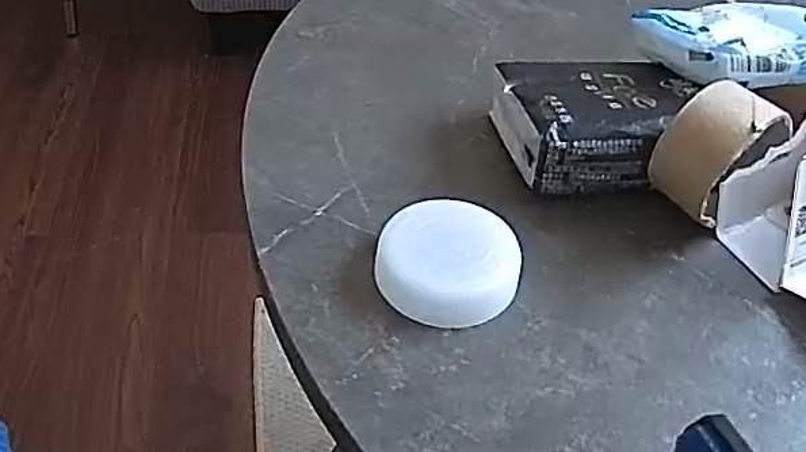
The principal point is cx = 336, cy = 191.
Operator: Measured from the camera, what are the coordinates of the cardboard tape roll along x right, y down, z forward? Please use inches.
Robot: (4.5, -0.7, 8.8)
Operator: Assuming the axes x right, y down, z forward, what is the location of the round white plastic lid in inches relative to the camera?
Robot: (1.2, 0.8, 8.7)
